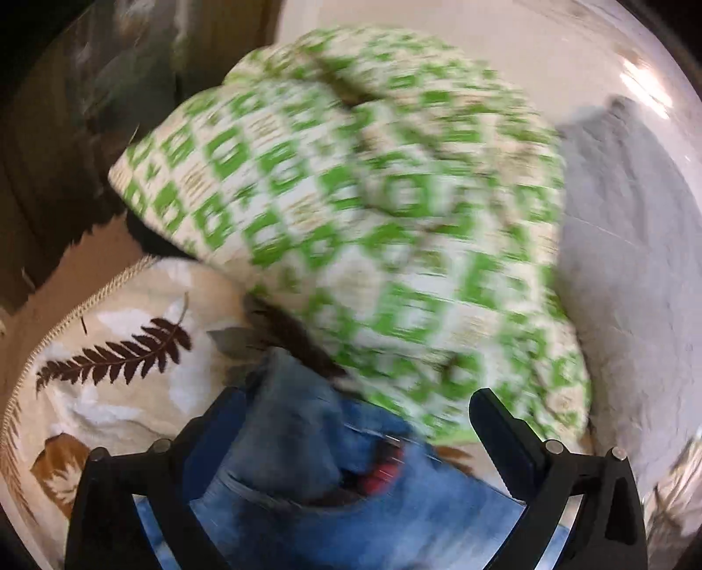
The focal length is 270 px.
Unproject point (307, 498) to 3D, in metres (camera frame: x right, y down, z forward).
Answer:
(-0.029, 0.115, 0.133)

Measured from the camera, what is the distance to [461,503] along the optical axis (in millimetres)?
144

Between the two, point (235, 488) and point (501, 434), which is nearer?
point (501, 434)

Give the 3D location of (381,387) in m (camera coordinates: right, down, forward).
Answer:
(0.019, 0.059, 0.199)

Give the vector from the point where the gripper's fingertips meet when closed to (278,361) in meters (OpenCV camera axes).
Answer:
(-0.052, -0.002, 0.043)

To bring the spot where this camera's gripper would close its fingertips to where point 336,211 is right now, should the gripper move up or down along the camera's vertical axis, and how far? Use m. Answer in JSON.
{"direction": "up", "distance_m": 0.109}

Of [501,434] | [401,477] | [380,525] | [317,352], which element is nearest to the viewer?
[501,434]

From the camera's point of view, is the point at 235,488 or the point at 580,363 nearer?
the point at 235,488

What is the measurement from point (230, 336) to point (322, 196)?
13.7 centimetres

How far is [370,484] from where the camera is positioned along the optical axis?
14.3cm

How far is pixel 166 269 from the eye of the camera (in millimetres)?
225

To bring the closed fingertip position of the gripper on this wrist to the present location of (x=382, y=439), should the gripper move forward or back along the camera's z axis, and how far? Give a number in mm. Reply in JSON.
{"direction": "forward", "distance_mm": 39}

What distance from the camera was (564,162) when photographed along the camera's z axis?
7.92 inches

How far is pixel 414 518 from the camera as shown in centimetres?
12.8

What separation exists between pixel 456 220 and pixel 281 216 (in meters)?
0.131

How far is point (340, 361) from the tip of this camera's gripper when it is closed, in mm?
74

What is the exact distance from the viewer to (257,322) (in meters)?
0.222

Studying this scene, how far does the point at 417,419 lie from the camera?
7.89 inches

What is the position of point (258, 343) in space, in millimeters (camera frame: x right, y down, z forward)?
(-81, 28, 213)

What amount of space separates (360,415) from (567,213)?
28.3cm

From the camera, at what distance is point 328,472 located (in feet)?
0.484

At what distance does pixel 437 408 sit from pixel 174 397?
0.213m

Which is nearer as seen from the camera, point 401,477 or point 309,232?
point 401,477

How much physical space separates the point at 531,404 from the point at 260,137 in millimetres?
381

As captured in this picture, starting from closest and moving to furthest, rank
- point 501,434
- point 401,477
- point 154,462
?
point 154,462 < point 501,434 < point 401,477

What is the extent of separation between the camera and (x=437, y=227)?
173 mm

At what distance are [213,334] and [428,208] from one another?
20.0cm
